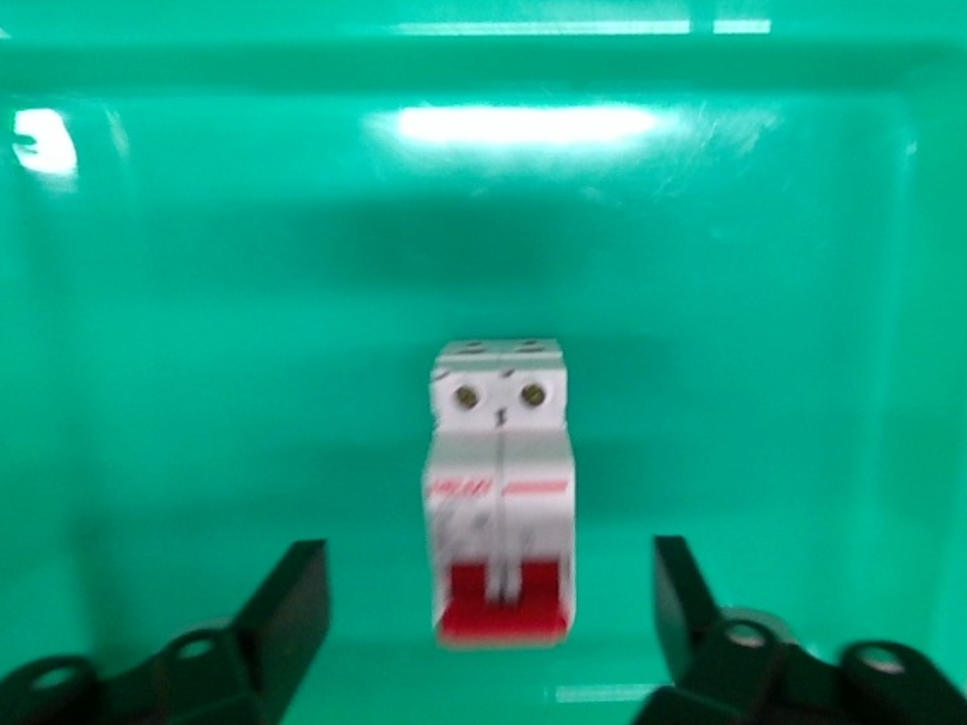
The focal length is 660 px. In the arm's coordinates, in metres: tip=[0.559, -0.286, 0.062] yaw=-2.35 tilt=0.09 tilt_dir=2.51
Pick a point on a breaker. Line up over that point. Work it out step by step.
Breaker: at (498, 495)
Spot straight below the gripper: (489, 558)
Gap right in the picture ≈ 0.002 m
Gap up in the picture ≈ 0.016 m
Picture right, in the arm's axes = (cos(yaw), sin(yaw)) = (cos(-2.35), sin(-2.35)) = (-0.703, -0.711)
Picture up, in the arm's axes = (-sin(yaw), cos(yaw)) = (0.711, -0.703)
Move = gap right * picture right + gap up * picture up = 0.002 * (-0.703, -0.711) + 0.016 * (0.711, -0.703) = (0.010, -0.013) m
New position = tip + move = (0.559, -0.286) + (0.010, -0.013) = (0.569, -0.299) m
Distance to move = sqrt(0.010^2 + (-0.013)^2) = 0.016 m
Lined up before the move (within 0.02 m)? 0.016 < 0.02, so yes
